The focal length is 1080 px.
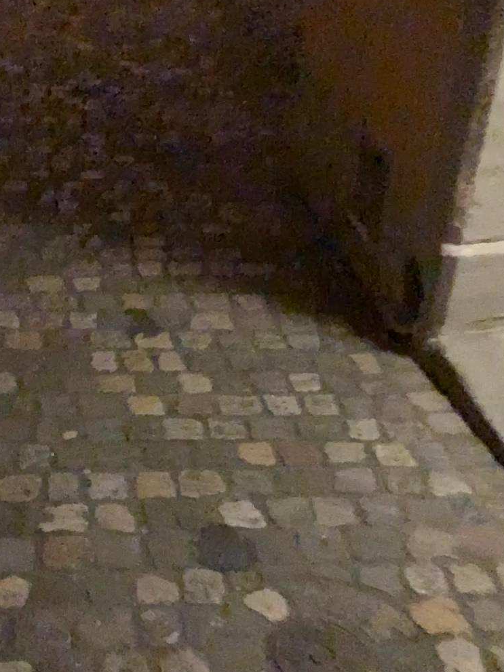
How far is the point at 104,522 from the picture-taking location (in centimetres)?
201

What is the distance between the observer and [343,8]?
315 centimetres

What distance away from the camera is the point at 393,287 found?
2756 mm

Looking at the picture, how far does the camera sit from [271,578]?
1918 mm

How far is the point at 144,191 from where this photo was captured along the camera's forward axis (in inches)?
139

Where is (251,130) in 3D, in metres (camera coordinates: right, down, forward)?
(0.00, -0.79, 4.26)

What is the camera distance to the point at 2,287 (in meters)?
2.86

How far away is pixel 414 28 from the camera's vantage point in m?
2.56

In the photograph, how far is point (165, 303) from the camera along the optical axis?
2.85 m

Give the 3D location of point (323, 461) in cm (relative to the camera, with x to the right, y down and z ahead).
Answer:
(15, 26, 225)

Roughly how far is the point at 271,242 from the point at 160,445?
1.18m

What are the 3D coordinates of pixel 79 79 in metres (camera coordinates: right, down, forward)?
(-0.73, -1.08, 4.64)

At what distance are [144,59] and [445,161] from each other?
9.05 ft

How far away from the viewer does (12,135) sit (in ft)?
13.2
